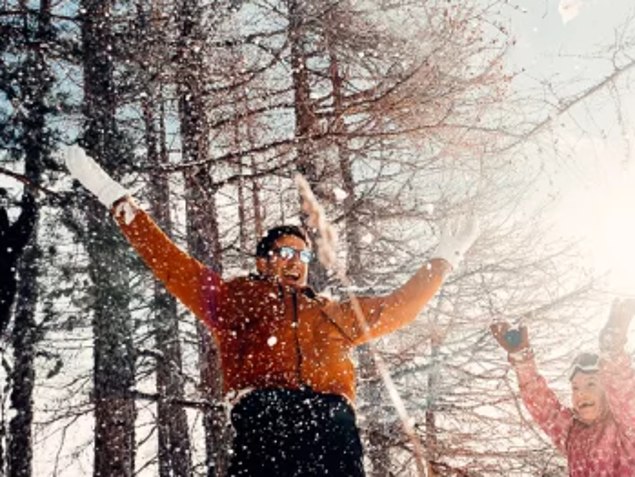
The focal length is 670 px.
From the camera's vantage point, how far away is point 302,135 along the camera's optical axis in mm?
5444

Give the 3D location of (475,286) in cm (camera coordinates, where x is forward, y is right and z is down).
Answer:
(721, 174, 53)

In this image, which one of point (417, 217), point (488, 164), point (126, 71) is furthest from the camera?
point (417, 217)

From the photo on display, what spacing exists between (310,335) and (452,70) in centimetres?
418

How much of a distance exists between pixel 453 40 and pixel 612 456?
4415 millimetres

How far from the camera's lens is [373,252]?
8637 mm

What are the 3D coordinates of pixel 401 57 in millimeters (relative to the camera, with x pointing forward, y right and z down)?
(6593, 821, -1746)

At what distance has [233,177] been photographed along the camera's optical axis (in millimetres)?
5778

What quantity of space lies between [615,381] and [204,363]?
4.00 meters

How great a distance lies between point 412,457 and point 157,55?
16.7 feet

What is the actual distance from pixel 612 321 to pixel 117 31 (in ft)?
14.1

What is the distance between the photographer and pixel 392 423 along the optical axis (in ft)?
19.7

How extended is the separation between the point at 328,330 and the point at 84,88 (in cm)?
366

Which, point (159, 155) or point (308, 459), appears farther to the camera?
point (159, 155)

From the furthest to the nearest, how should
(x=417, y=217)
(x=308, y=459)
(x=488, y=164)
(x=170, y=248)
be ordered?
(x=417, y=217)
(x=488, y=164)
(x=170, y=248)
(x=308, y=459)

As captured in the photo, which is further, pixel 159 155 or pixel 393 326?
pixel 159 155

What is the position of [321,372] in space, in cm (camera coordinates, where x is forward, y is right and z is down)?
(261, 2, 53)

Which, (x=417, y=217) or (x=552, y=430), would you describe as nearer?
(x=552, y=430)

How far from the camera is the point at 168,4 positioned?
5834mm

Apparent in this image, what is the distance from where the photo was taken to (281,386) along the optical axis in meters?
2.53

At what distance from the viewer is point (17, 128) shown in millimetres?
5109

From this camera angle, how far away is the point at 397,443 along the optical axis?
608 centimetres

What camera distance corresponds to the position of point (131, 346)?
5.18 m
